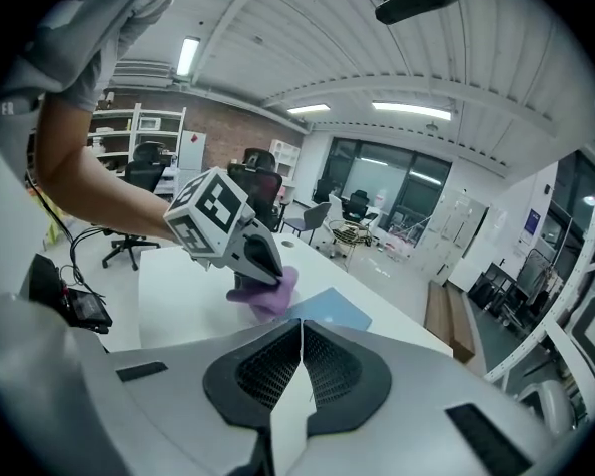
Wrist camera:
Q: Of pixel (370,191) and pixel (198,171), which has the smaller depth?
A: Pixel (198,171) is the nearer one.
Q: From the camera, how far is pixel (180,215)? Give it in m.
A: About 0.13 m.
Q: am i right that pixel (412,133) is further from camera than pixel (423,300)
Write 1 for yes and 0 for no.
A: 1
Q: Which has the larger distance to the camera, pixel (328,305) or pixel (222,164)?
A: Pixel (222,164).
